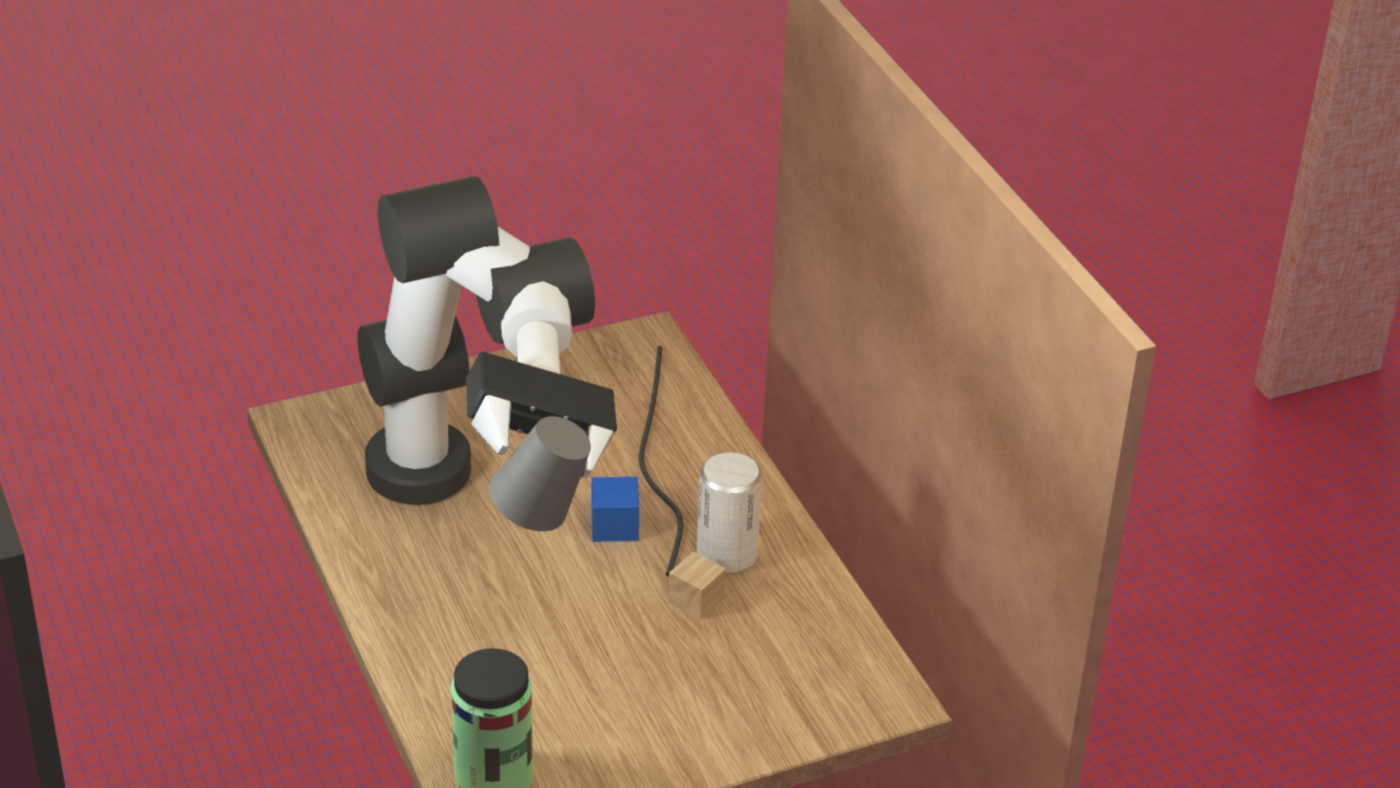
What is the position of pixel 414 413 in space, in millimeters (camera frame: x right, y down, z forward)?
(-311, 21, 2827)

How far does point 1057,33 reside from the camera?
5176 millimetres

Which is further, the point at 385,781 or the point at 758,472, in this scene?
the point at 385,781

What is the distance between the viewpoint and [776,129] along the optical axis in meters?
4.867

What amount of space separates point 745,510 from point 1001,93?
240.6 centimetres

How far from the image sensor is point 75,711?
3.634m

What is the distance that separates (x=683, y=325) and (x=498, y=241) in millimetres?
1805

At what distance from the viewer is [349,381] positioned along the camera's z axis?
4234 mm

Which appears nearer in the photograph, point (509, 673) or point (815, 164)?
point (509, 673)

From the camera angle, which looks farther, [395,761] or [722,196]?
[722,196]

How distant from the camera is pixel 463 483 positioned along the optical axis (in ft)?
9.509

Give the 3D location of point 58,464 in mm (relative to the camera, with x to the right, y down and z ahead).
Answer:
(-1000, 110, 4049)

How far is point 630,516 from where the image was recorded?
2821 mm

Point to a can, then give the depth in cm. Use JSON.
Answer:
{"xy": [729, 511], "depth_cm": 274.8}

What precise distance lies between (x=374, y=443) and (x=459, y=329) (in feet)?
0.646

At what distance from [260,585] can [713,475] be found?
130.0 centimetres

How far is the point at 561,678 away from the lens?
8.777 ft

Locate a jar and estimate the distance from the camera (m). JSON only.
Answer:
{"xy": [492, 721], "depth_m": 2.460}

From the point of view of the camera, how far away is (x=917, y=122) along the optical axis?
274.0 cm
